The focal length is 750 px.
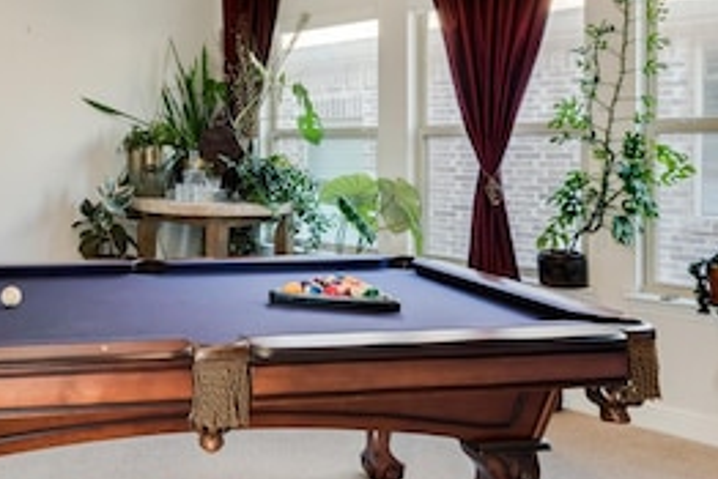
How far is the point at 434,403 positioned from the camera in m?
1.93

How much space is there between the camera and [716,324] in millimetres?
3601

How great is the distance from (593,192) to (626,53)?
65 centimetres

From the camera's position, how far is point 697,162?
3.71 meters

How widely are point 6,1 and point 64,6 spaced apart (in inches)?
16.0

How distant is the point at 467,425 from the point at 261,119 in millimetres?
3363

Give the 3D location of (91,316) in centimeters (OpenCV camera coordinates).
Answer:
(-66, 19, 179)

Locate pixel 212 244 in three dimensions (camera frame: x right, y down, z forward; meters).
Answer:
(-0.81, 0.03, 4.04)

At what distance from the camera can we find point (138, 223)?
434 cm

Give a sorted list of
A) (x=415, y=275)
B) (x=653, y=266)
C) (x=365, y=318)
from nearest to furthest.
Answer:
(x=365, y=318), (x=415, y=275), (x=653, y=266)

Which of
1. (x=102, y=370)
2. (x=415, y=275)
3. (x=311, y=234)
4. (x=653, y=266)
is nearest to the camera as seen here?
(x=102, y=370)

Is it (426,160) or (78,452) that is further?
(426,160)

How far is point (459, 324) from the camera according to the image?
1976 mm

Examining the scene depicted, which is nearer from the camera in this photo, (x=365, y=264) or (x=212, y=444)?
(x=212, y=444)

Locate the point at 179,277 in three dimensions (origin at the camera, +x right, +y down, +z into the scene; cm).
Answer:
(-57, 12, 235)

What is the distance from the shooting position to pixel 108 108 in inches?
174

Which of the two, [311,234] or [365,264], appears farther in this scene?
[311,234]

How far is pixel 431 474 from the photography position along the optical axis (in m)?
2.98

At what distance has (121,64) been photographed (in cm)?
448

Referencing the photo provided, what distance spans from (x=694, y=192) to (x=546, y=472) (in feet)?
4.66

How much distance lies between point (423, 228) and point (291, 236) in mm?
731

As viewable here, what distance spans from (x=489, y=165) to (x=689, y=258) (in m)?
0.90

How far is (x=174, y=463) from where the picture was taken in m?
2.82
